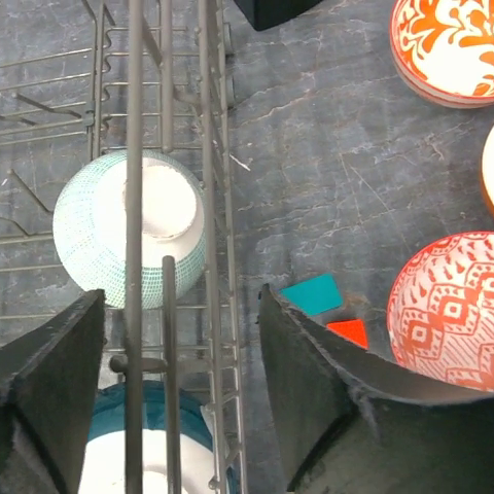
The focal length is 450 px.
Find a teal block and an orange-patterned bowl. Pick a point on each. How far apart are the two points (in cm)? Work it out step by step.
Teal block: pixel (317, 297), depth: about 31.8 cm
Orange-patterned bowl: pixel (478, 48), depth: about 34.3 cm
Difference in the image plane: about 23.3 cm
Depth difference = 34.3 - 31.8 = 2.5 cm
Total distance = sqrt(difference in the image plane^2 + depth difference^2) = sqrt(23.3^2 + 2.5^2) = 23.4 cm
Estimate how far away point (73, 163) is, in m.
0.414
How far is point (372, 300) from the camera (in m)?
0.333
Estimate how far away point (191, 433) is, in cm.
23.4
